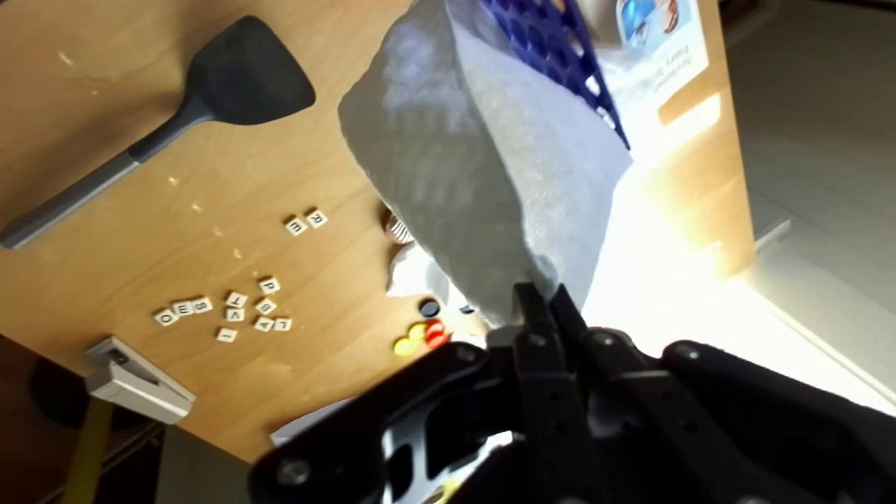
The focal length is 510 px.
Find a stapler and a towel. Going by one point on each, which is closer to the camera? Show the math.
Stapler: pixel (140, 383), depth ≈ 62.0 cm
Towel: pixel (448, 153), depth ≈ 17.6 cm
Compare the depths: 17.6 < 62.0
Closer: towel
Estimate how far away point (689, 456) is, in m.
0.08
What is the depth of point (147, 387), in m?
0.63
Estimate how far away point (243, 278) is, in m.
0.63
